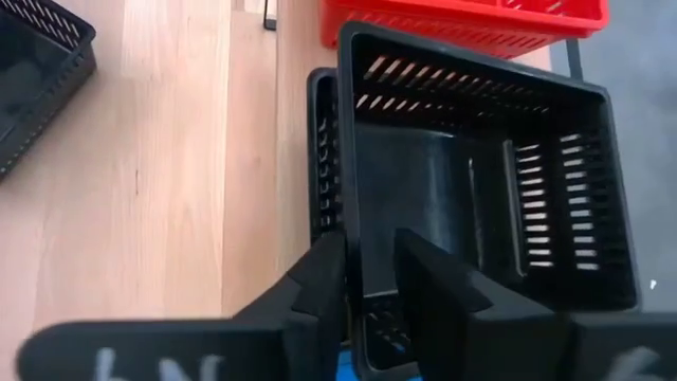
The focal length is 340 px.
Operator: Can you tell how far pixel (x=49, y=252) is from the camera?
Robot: Looking through the camera, pixel (x=49, y=252) is about 274 millimeters away.
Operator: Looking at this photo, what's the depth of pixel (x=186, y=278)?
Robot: Pixel (x=186, y=278) sits 297 millimeters from the camera.
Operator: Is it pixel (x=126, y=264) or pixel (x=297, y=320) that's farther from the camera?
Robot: Depth comparison of pixel (x=126, y=264) and pixel (x=297, y=320): the farther is pixel (x=126, y=264).
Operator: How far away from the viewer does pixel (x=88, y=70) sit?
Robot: As far as I can tell, pixel (x=88, y=70) is 291 millimeters from the camera.
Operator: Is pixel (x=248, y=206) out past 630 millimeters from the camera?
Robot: no
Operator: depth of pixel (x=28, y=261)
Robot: Relative to the camera, pixel (x=28, y=261) sits at a depth of 270 millimeters.
